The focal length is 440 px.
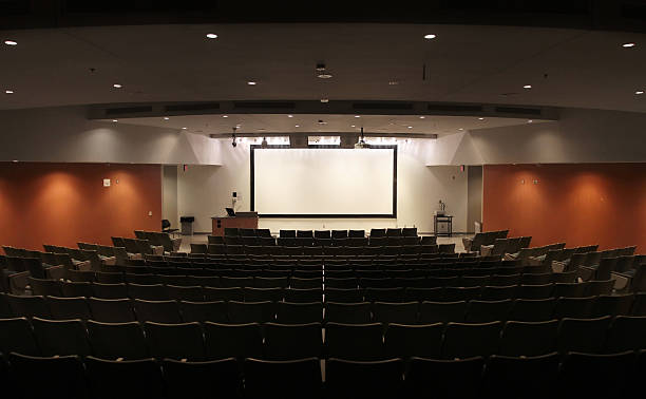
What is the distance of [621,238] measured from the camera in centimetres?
1281

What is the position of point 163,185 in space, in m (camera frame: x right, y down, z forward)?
(-6.65, -0.59, 18.33)

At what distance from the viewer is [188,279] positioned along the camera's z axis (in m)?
6.43

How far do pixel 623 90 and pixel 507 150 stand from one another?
6607mm

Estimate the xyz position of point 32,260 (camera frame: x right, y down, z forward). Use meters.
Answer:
(-5.27, 1.10, 7.99)

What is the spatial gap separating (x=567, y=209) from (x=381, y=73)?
10293 millimetres

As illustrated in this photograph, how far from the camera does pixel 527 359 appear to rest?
3352 millimetres

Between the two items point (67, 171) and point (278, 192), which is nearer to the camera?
point (67, 171)

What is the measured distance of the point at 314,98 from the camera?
372 inches

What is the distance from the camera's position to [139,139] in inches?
559

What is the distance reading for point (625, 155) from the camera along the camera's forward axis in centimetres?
1099

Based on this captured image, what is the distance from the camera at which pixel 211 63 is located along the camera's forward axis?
632 cm

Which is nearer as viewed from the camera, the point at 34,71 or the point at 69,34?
the point at 69,34

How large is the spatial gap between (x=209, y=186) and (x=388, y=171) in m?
8.26

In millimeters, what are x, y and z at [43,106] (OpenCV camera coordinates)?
(-6374, -2133, 10062)

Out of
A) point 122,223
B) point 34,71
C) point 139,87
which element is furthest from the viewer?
point 122,223

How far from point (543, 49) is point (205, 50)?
4251 mm

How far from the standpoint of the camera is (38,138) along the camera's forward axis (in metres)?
11.4

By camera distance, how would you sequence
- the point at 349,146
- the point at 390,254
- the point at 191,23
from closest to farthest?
the point at 191,23 < the point at 390,254 < the point at 349,146

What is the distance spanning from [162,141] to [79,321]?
11.9 meters

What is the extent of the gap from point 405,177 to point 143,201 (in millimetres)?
11306

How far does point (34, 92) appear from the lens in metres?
8.20

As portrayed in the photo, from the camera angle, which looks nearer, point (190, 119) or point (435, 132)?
point (190, 119)
